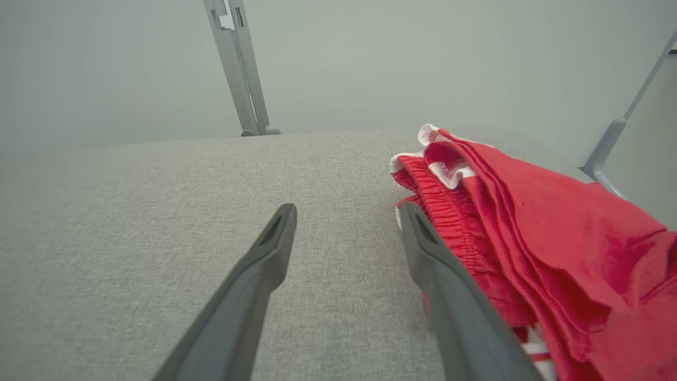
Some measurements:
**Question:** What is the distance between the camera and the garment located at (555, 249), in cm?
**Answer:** It's roughly 13.0 centimetres from the lens.

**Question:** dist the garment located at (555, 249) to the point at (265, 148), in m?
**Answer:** Around 0.311 metres, point to point.

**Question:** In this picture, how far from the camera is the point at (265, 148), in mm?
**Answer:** That's 346 millimetres.

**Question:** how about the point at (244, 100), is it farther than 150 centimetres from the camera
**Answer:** nope

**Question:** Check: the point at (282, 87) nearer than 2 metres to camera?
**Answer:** yep

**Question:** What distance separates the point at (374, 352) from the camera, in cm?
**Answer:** 15.1 centimetres or so.

